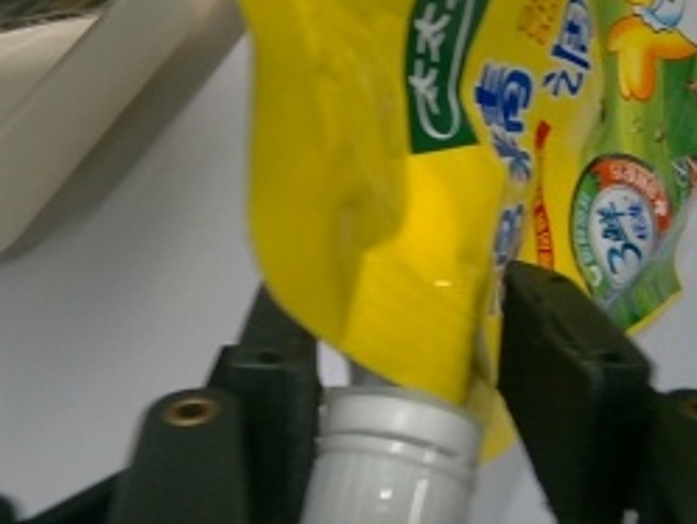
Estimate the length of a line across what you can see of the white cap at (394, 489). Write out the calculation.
Physical size ≈ 2.0 cm
Edge pixels: (312, 473), (471, 504)
Size in the image = √((471 - 312)² + (504 - 473)²) = 162 px
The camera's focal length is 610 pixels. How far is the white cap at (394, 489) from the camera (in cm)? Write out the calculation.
Distance from the camera = focal length × physical size / size in the image = 610 × 2.0 / 162 = 7.5 cm
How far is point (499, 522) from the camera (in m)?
0.184
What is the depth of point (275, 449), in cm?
7.6
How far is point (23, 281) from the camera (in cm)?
21.3
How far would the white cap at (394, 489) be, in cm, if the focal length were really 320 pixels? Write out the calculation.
Distance from the camera = focal length × physical size / size in the image = 320 × 2.0 / 162 = 4.0 cm
